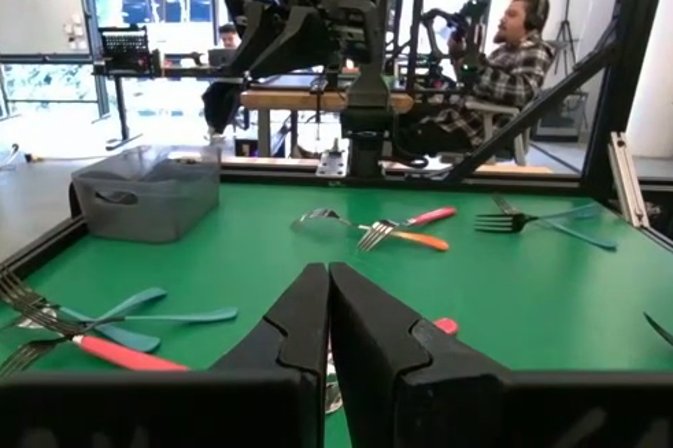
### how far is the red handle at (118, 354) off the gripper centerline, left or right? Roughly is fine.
Left by 14 centimeters.

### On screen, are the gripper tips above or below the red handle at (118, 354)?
Above.

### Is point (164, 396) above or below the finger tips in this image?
Below.

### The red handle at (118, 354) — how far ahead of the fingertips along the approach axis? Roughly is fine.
18 centimeters.

